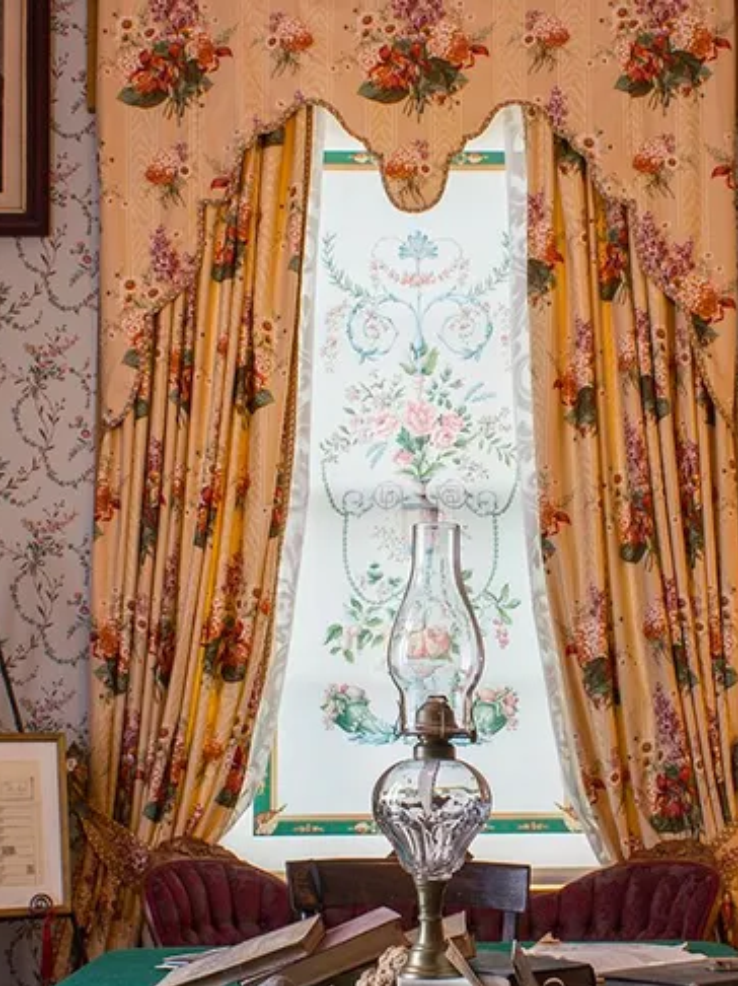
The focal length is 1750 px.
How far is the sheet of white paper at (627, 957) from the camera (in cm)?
251.6
